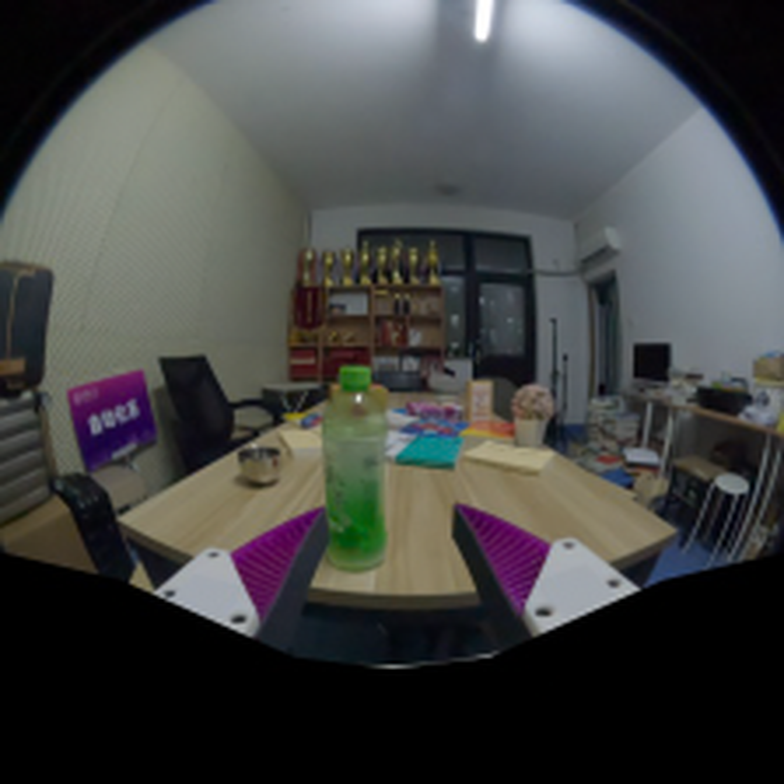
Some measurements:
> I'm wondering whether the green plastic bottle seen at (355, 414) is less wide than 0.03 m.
no
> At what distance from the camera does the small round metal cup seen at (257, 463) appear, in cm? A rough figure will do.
That's 47 cm.
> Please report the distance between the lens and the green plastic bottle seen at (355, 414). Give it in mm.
273 mm, roughly.
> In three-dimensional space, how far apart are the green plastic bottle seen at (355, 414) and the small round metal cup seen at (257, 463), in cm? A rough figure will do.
The distance is about 30 cm.
